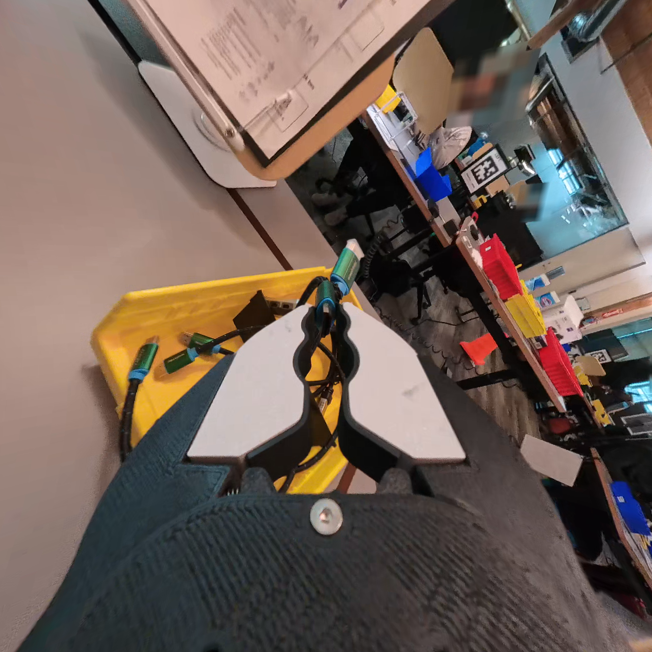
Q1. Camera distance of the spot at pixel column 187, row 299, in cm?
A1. 25 centimeters

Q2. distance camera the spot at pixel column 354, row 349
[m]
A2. 0.10 meters

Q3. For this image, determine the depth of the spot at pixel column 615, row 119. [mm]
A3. 4822 millimeters

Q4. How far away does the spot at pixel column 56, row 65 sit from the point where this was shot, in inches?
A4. 13 inches

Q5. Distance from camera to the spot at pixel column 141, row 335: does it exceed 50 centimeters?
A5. Nope

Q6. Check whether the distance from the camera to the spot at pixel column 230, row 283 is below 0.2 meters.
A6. Nope

